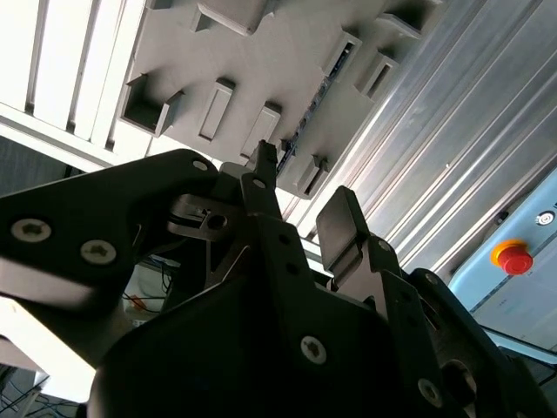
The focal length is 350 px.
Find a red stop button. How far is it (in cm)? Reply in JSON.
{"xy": [513, 256], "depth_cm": 34.5}
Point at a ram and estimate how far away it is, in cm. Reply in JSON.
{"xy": [306, 117], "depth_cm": 32.1}
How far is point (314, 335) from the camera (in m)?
0.070
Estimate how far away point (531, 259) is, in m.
0.342
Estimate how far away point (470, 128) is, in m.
0.331
